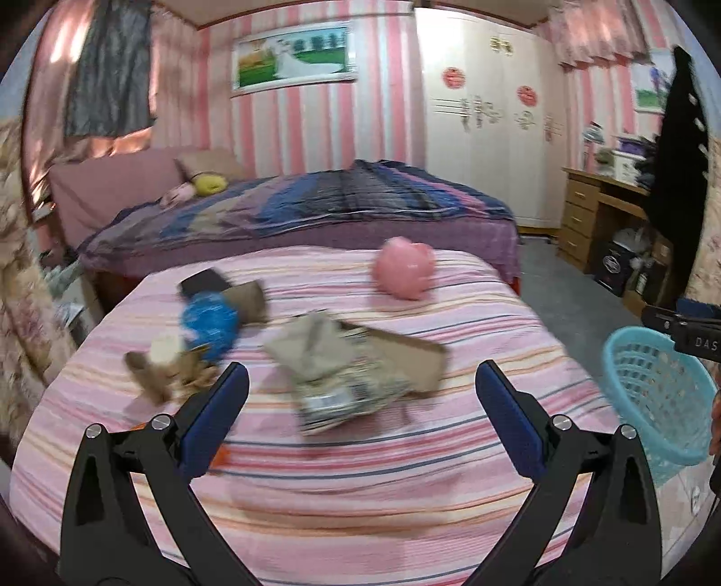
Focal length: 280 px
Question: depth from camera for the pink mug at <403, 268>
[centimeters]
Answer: Roughly 37 centimeters from the viewpoint.

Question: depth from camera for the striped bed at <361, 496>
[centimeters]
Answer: Roughly 15 centimeters from the viewpoint.

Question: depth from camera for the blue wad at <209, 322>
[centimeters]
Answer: Roughly 29 centimeters from the viewpoint.

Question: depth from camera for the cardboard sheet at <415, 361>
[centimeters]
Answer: Roughly 28 centimeters from the viewpoint.

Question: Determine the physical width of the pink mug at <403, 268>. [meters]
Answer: Approximately 0.09 meters.

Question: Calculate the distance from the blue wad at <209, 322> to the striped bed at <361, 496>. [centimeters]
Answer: 24 centimeters or so.

